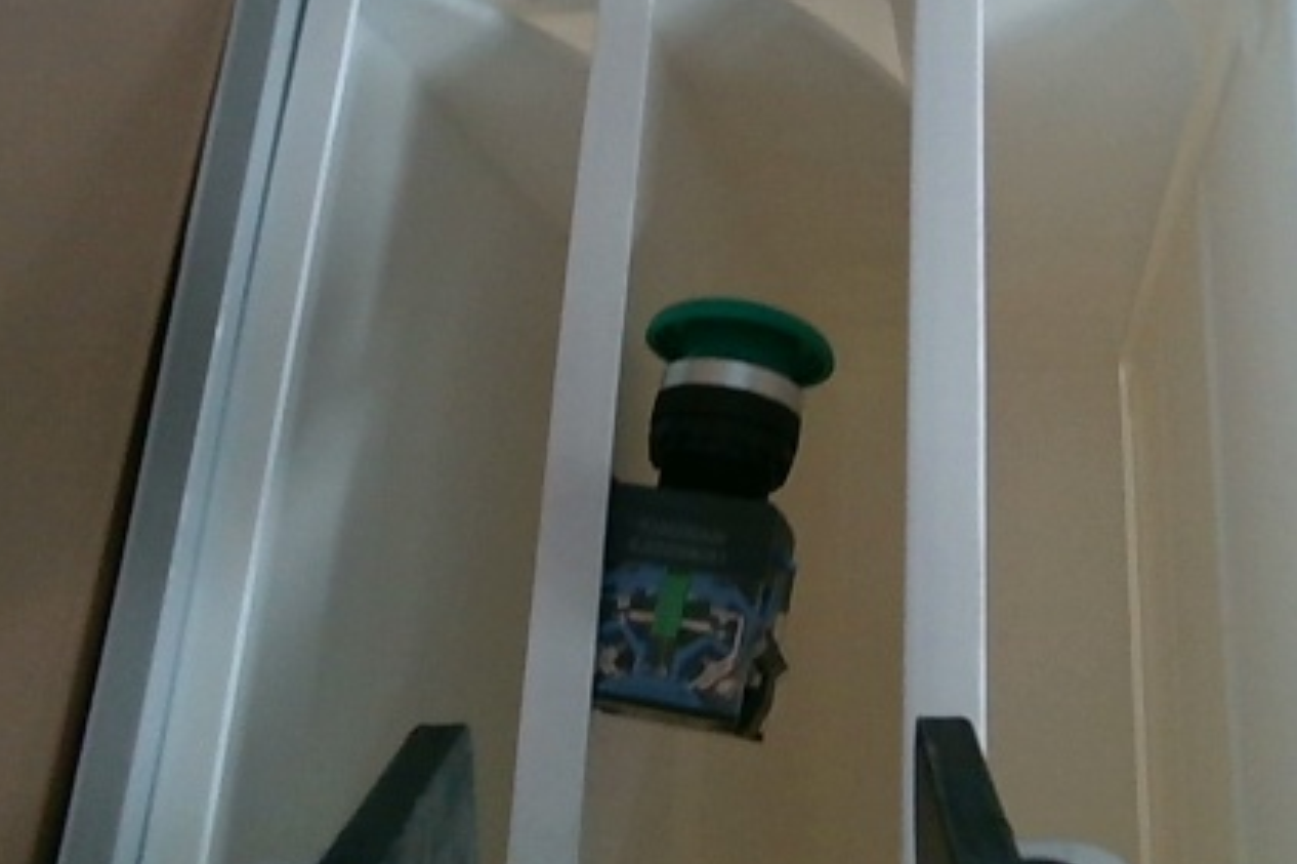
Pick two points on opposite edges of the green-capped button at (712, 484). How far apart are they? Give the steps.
Real span ≈ 7.6 cm
Edge pixels: (676, 719), (741, 299)
Span in pixels = √((741 − 676)² + (719 − 299)²) = 425 px
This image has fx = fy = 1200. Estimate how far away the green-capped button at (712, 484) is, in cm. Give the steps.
Depth = focal length × real span / span in pixels = 1200 × 7.6 / 425 = 21.5 cm
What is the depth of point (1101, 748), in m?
0.44
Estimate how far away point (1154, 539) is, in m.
0.40
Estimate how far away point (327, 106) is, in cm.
25.6
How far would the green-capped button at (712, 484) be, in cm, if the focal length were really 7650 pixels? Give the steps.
Depth = focal length × real span / span in pixels = 7650 × 7.6 / 425 = 136.8 cm
